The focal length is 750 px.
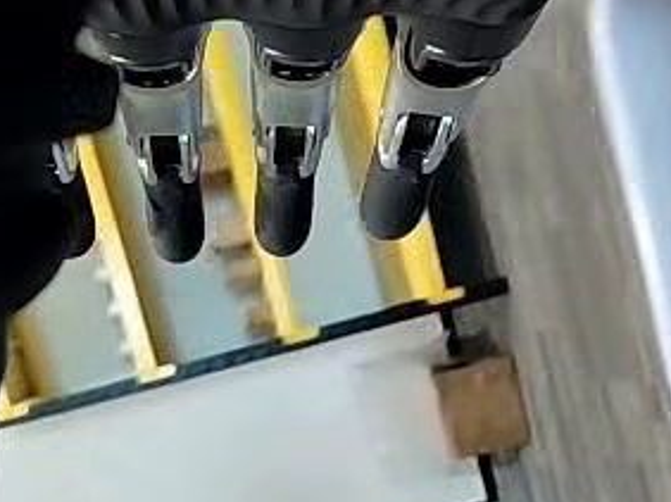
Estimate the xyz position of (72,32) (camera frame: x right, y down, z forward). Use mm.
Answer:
(-20, -17, 60)

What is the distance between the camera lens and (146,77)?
141 millimetres

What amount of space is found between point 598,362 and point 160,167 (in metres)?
1.52

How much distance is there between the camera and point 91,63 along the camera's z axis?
6.5cm

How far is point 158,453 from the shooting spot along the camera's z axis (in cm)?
194.6

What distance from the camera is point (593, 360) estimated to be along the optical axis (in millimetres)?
1579

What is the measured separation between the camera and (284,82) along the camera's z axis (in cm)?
15.0

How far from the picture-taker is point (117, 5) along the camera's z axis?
92 mm

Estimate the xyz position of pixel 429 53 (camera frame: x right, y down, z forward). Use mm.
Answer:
(14, -31, 129)

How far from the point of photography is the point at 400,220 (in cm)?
18.3

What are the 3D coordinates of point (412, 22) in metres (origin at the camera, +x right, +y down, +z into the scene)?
(0.011, -0.034, 0.124)

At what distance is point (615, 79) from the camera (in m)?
0.55

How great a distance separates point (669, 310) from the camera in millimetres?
536
